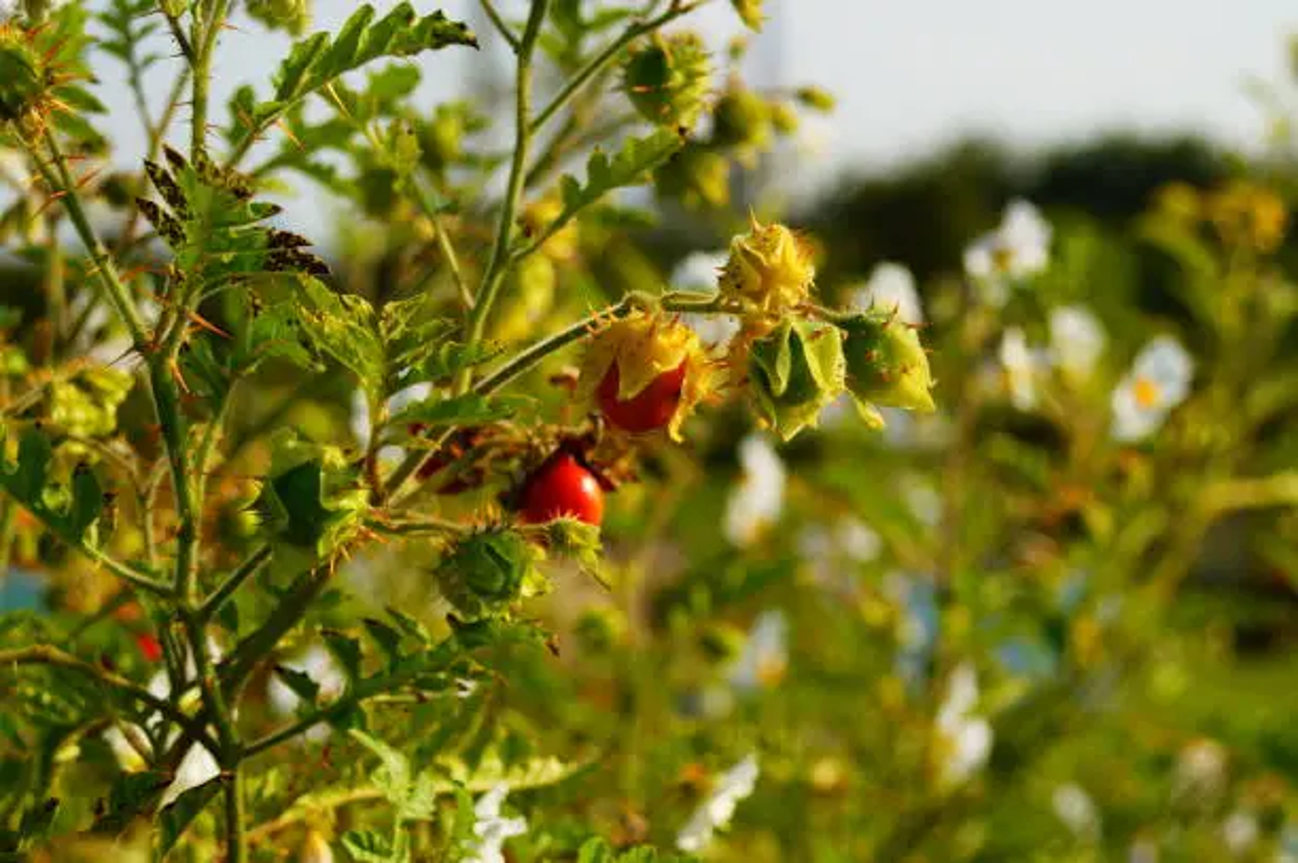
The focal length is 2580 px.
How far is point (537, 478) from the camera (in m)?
0.517
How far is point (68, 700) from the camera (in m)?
0.515
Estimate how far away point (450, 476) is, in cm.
51.6
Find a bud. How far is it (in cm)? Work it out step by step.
Location: (647, 363)
Edges: (586, 350), (713, 378)
Apparent size = √((713 − 586)² + (378 − 350)²) = 130 px
Physical size ≈ 2.4 cm
Depth = focal length × physical size ÷ apparent size = 2580 × 2.4 ÷ 130 = 47.6 cm
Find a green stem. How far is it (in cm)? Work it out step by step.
Location: (90, 238)
Edges: (20, 136), (145, 346)
Apparent size = √((145 − 20)² + (346 − 136)²) = 244 px
Physical size ≈ 4.4 cm
Depth = focal length × physical size ÷ apparent size = 2580 × 4.4 ÷ 244 = 46.5 cm
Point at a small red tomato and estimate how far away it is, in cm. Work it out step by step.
Location: (641, 401)
Edges: (601, 410), (683, 389)
Apparent size = √((683 − 601)² + (410 − 389)²) = 85 px
Physical size ≈ 1.6 cm
Depth = focal length × physical size ÷ apparent size = 2580 × 1.6 ÷ 85 = 48.6 cm
